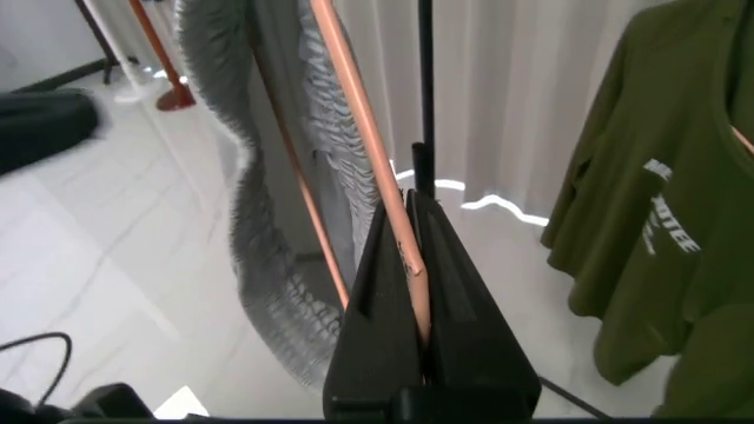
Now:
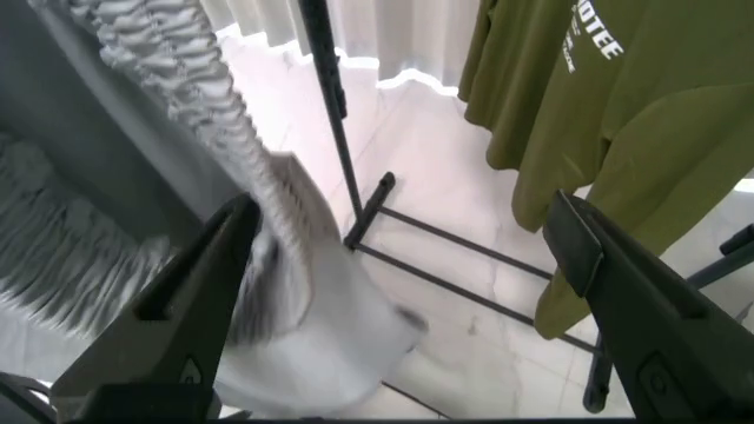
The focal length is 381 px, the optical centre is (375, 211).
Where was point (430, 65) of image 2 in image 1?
[512, 194]
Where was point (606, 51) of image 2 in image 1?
[683, 245]
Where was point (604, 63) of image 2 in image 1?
[683, 254]
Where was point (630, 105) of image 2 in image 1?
[709, 300]
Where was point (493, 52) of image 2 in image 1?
[578, 214]
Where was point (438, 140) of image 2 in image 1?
[517, 266]
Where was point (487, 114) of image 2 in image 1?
[570, 264]
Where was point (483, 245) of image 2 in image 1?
[559, 385]
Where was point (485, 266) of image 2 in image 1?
[561, 405]
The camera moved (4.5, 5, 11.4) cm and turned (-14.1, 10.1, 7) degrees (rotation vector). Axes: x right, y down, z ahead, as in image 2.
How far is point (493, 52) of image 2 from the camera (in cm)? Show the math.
In image 1: (578, 214)
Lens distortion: small
Corrected for the turn = (578, 214) rotated by (14.1, -10.1, -7) degrees = (497, 102)
Disparity in y = 102 - 52 = 50 px
Pixels from centre = 102 - 211 = -109 px
Depth = (focal length · move down - pixels from centre · move ahead) / disparity = (381 · 5 - (-109) · 11.4) / 50 = (1905 - (-1242.6)) / 50 = 3147.6 / 50 = 63.0 cm
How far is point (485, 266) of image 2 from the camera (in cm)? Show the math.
In image 1: (561, 405)
Lens distortion: small
Corrected for the turn = (561, 405) rotated by (14.1, -10.1, -7) degrees = (486, 273)
Disparity in y = 273 - 266 = 7 px, too small to triangulate
Estimated depth ≈ 107.5 cm
